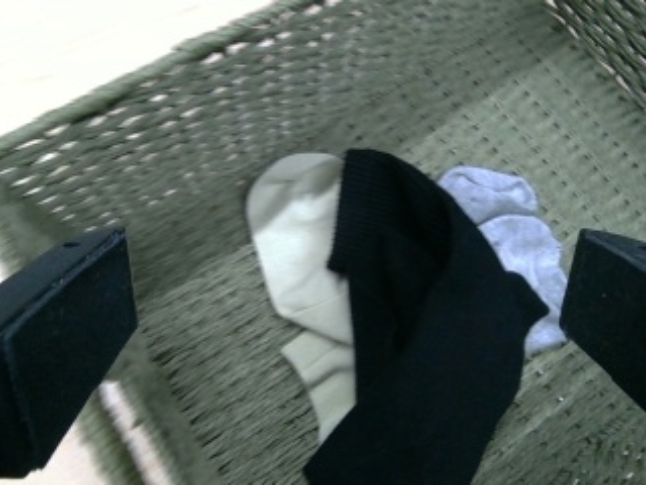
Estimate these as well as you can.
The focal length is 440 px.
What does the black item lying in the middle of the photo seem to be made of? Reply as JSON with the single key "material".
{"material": "knitted fabric"}
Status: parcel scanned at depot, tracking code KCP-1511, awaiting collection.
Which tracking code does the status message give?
KCP-1511
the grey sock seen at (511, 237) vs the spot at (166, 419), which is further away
The grey sock seen at (511, 237)
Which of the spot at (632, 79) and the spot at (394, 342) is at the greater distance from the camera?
The spot at (632, 79)
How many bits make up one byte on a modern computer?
Eight bits
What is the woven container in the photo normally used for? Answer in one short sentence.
It is normally used for holding or storing household items.
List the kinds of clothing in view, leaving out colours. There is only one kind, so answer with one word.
Socks
